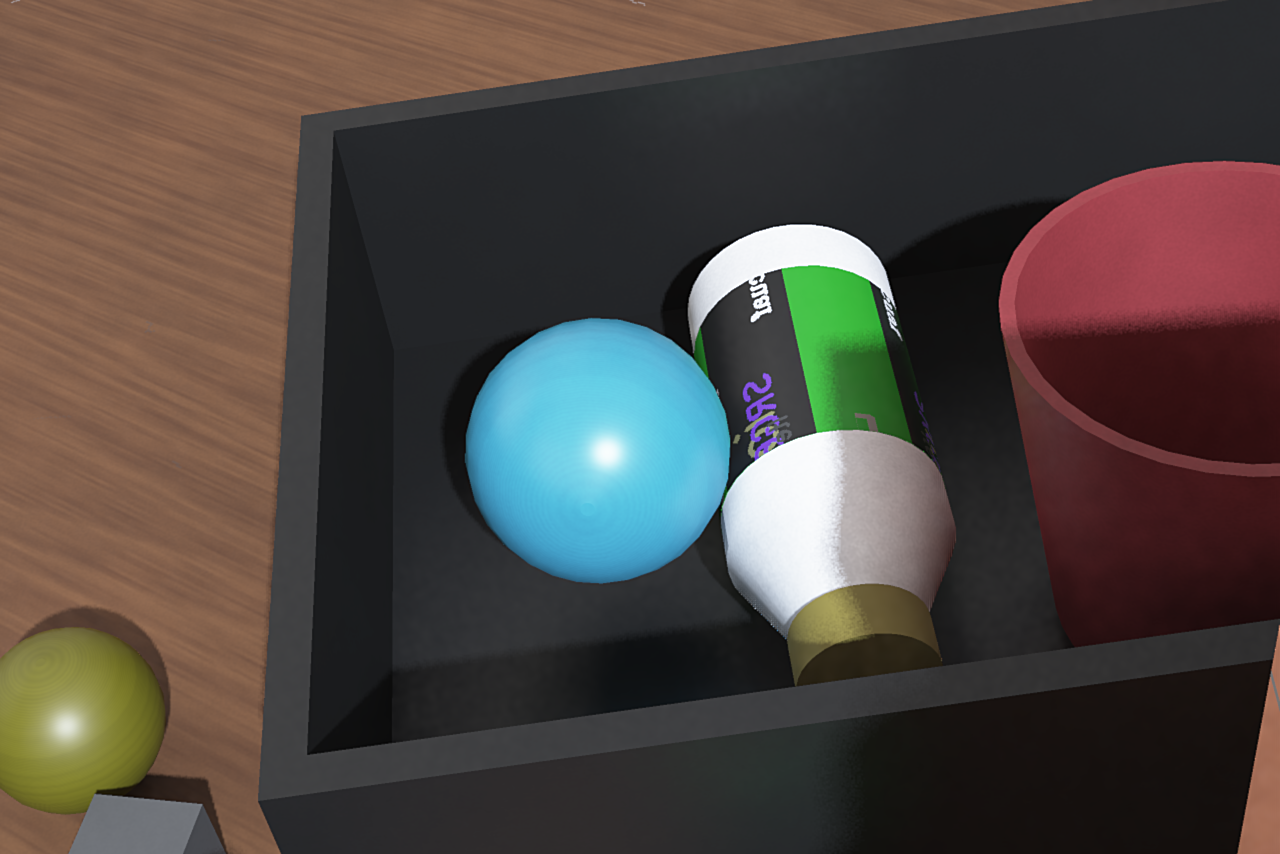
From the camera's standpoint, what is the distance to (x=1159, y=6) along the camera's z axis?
1.531 feet

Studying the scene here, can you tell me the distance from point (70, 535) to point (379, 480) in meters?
0.086

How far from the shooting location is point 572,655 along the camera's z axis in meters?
0.439

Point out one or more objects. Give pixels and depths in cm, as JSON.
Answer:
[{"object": "bottle", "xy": [824, 452], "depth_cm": 40.7}]

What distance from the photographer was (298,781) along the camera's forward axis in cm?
33.4

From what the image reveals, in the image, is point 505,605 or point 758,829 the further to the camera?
point 505,605

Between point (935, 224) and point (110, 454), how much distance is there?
8.74 inches

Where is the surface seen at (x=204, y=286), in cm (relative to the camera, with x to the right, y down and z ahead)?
(-12.3, -4.0, 55.2)

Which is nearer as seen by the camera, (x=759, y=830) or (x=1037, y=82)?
(x=759, y=830)

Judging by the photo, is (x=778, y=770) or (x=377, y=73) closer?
(x=778, y=770)

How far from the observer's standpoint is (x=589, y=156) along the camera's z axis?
48.1cm

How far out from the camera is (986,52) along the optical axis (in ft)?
1.541

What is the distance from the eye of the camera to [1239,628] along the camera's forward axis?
335 millimetres

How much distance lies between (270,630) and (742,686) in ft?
0.378

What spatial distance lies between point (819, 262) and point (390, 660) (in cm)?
13.4

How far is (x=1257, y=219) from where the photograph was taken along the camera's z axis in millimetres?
405

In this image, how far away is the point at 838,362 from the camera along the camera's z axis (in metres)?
0.426

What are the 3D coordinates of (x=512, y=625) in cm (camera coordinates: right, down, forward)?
(-2.9, 4.5, 44.8)
